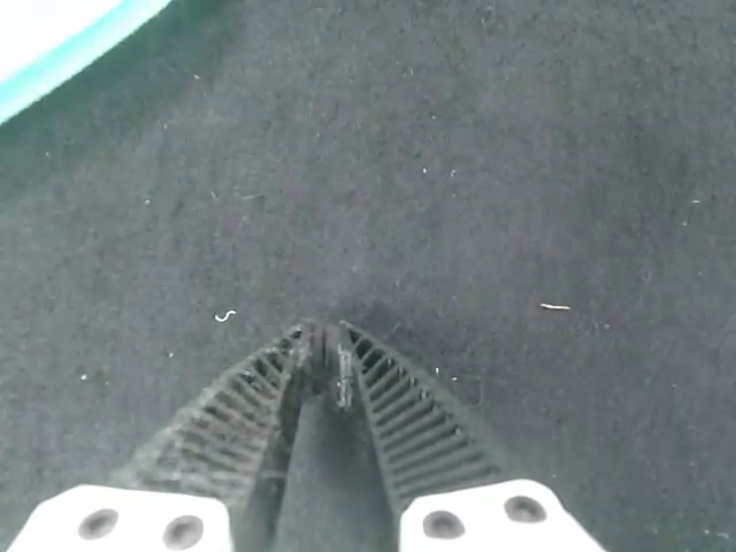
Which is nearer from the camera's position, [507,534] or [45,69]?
[507,534]

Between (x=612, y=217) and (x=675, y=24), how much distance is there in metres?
0.064

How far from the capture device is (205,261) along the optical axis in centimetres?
14.1

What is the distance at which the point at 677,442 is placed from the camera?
0.484 feet

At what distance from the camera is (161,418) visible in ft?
0.448

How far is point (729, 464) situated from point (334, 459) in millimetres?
113

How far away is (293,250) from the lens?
14.4cm

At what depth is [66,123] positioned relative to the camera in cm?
14.1

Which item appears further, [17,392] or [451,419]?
[17,392]

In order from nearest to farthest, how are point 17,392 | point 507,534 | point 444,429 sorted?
point 507,534 < point 444,429 < point 17,392

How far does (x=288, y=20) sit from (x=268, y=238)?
0.206 ft

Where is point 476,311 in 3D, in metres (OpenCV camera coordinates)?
(0.032, 0.011, 0.146)

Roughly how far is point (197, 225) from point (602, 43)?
0.130 metres

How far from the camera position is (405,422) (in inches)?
3.88

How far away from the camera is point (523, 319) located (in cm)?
14.7

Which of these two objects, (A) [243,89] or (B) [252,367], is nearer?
(B) [252,367]

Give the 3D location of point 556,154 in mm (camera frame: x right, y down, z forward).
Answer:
(56, -34, 152)

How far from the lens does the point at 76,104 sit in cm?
14.1

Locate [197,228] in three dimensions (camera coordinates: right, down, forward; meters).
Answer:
(-0.045, -0.011, 0.142)

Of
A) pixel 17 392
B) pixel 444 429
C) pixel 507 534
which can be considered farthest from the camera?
pixel 17 392

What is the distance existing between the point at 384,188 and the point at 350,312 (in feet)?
0.119

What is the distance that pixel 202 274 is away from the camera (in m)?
0.141

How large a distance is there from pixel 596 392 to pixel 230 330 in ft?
0.337
